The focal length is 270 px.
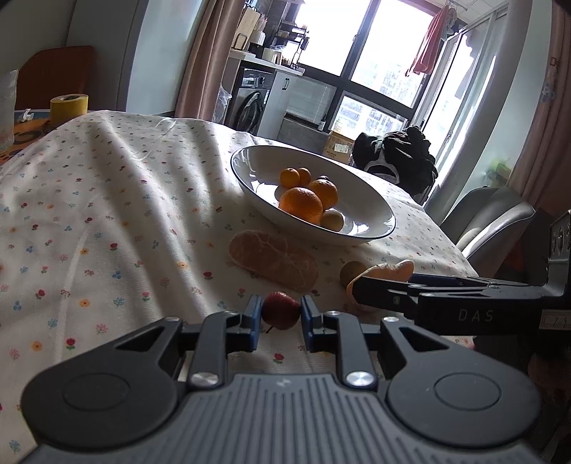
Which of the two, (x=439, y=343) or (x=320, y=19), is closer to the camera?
(x=439, y=343)

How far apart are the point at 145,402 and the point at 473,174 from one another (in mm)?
1493

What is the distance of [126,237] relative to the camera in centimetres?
19.1

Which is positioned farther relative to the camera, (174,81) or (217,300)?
(174,81)

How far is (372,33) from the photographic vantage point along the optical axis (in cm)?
199.3

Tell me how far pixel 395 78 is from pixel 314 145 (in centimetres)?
116.1

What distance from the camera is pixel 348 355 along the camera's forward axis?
0.231 ft

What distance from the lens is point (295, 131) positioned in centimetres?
269.3

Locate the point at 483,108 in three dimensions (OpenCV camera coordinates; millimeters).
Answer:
(982, -630, 889)

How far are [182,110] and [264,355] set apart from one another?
1217 millimetres

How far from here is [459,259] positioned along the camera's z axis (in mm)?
371

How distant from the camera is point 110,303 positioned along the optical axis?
5.67 inches

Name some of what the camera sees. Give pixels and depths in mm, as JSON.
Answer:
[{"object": "red fruit", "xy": [281, 309], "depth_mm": 135}]

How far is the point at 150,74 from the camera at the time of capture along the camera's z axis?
78.7 cm

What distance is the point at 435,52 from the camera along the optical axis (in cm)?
145.6

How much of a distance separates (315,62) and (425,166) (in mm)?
2040

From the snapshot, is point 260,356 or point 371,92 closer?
point 260,356

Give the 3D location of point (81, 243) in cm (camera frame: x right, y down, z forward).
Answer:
(-16.0, 0.4, 16.8)
